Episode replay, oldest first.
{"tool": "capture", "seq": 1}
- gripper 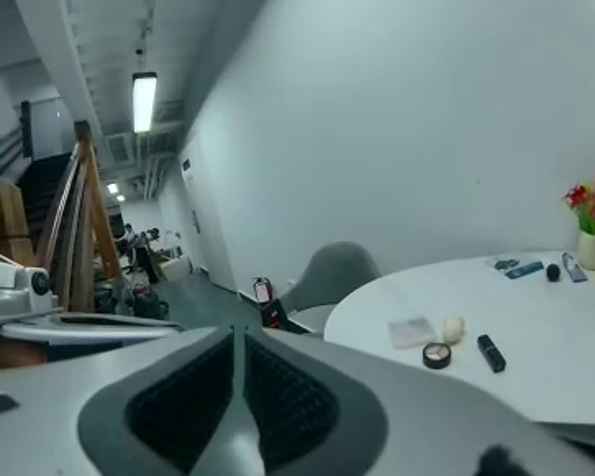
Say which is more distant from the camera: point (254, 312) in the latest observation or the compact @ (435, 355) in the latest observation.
point (254, 312) in the latest observation

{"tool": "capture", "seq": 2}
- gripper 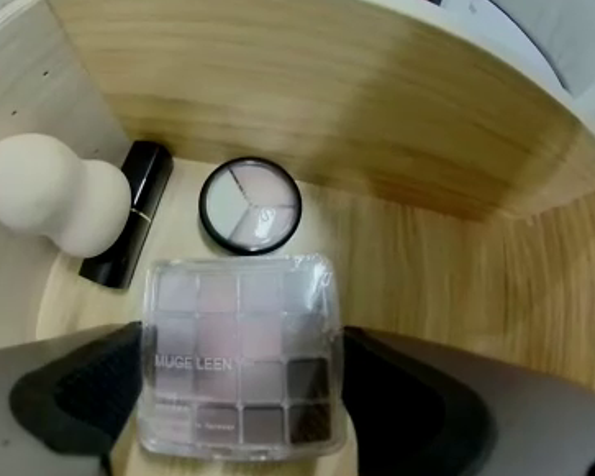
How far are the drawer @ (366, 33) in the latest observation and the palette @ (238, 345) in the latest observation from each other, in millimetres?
108

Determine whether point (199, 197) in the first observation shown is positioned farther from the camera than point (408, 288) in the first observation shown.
Yep.

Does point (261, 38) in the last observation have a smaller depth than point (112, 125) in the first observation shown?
Yep.

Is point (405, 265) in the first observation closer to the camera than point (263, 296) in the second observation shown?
Nope.

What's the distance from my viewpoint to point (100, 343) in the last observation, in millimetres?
60

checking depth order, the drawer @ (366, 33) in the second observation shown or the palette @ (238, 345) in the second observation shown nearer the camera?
drawer

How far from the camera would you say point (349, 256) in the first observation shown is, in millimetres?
1110

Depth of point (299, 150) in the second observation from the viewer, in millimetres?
108

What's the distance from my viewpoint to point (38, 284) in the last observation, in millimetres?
87

